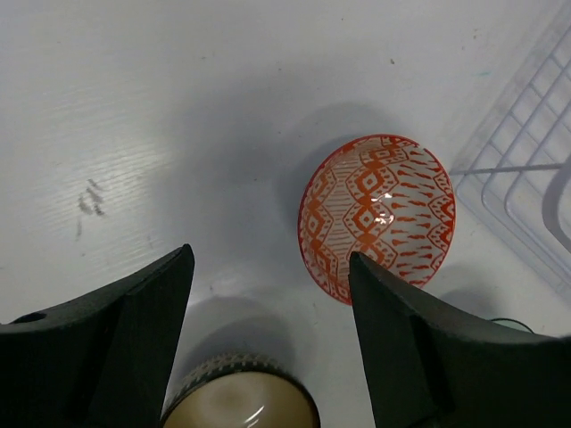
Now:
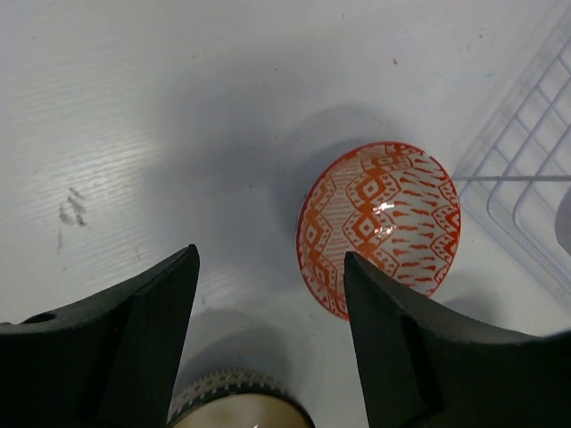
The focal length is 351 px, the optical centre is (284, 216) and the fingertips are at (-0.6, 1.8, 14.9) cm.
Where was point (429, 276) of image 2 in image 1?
[426, 264]
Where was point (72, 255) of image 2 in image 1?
[90, 242]
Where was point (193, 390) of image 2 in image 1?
[201, 369]
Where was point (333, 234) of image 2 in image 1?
[334, 224]
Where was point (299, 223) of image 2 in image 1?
[299, 210]
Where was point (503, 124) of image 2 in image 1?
[498, 120]
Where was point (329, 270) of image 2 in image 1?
[330, 259]
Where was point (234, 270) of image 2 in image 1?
[240, 259]
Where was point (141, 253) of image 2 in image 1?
[153, 241]
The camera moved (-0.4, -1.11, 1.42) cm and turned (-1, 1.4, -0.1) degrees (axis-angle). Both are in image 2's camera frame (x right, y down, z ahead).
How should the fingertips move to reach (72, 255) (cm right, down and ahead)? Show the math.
Same point in image 1: (90, 242)
Lens distortion: small
Corrected for the turn = (90, 242) rotated by (1, -1.4, 0.1) degrees = (79, 236)
Disparity in y = 236 - 255 = -19 px
Pixels from centre = 236 - 216 = 20 px
Depth = (focal length * move down - pixels from centre * move ahead) / disparity = (351 * (-1.11) - 20 * 1.42) / (-19) = (-389.61 - 28.4) / (-19) = -418.01 / (-19) = 22.0 cm
Right of the camera = (x - centre x) * depth / focal length = (72 - 284) * 22.0 / 351 = -13.3 cm
Down from the camera = (y - centre y) * depth / focal length = (255 - 216) * 22.0 / 351 = 2.4 cm
From the fingertips = (right, down, depth) - fingertips = (-13.3, 2.4, 22.0) - (-0.6, 1.8, 14.9) = (-12.7, 0.6, 7.1) cm
Would closing now pinch that exact spot? no
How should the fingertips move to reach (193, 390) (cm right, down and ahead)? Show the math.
Same point in image 1: (201, 369)
Lens distortion: small
Corrected for the turn = (201, 369) rotated by (1, -1.4, 0.1) degrees = (192, 363)
Disparity in y = 363 - 390 = -27 px
Pixels from centre = 363 - 216 = 147 px
Depth = (focal length * move down - pixels from centre * move ahead) / disparity = (351 * (-1.11) - 147 * 1.42) / (-27) = (-389.61 - 208.74) / (-27) = -598.35 / (-27) = 22.2 cm
Right of the camera ~ -5.8 cm
Down from the camera ~ 11.2 cm
From the fingertips = (right, down, depth) - fingertips = (-5.8, 11.2, 22.2) - (-0.6, 1.8, 14.9) = (-5.2, 9.4, 7.3) cm
Would closing now pinch that exact spot? no
